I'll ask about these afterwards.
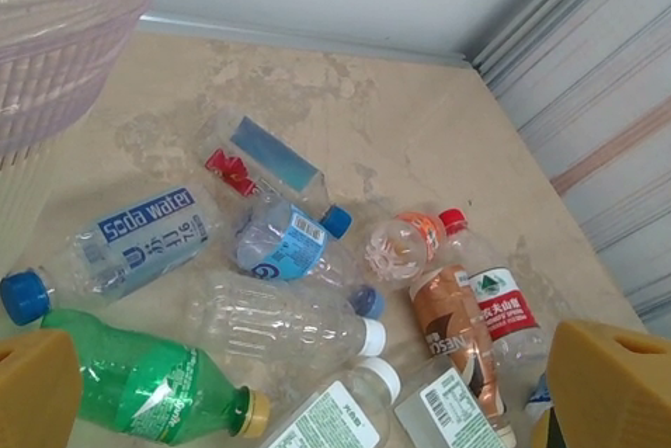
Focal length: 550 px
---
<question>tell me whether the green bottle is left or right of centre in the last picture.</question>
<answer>left</answer>
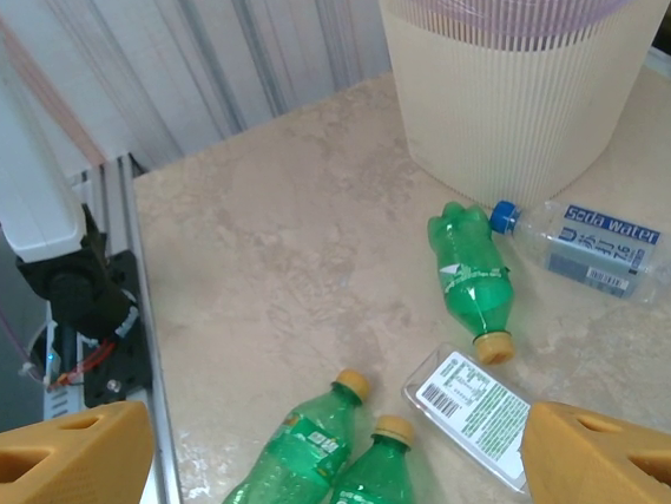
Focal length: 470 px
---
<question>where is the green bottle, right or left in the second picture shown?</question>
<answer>right</answer>
